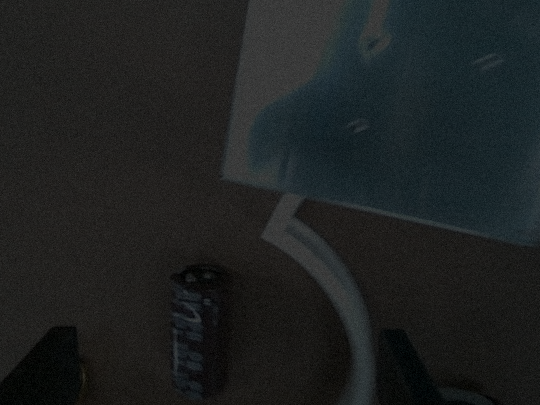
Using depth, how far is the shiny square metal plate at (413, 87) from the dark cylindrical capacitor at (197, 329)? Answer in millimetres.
It comes to 152 mm.
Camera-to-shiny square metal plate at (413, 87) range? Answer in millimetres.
I'd say 198 mm.
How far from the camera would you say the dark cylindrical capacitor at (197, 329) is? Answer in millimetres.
254 mm or so.
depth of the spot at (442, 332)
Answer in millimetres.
About 265 mm.
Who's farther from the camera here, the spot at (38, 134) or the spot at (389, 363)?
The spot at (38, 134) is more distant.
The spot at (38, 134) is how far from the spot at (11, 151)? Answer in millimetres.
Roughly 20 mm.
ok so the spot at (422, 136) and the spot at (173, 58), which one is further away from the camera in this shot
I think the spot at (173, 58).
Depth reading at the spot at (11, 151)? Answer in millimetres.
271 mm or so.
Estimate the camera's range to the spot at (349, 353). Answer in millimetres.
Depth: 276 mm.
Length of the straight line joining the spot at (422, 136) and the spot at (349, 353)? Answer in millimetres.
Roughly 130 mm.
